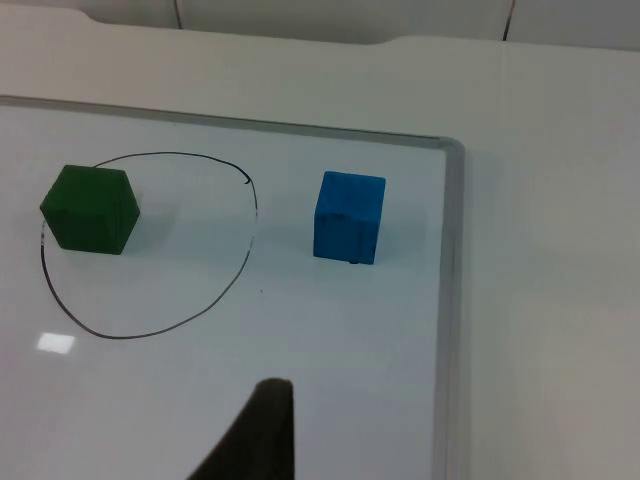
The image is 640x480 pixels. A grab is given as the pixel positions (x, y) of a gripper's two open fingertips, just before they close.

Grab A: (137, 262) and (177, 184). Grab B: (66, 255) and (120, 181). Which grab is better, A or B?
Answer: B

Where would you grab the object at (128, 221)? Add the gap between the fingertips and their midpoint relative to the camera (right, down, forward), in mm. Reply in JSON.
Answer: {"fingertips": [[43, 239], [142, 194]], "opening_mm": 85, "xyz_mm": [-181, -33, 496]}

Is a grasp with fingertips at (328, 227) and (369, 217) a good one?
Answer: No

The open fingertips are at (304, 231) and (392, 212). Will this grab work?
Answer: Yes

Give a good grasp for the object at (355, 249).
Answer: [[306, 217], [393, 228]]

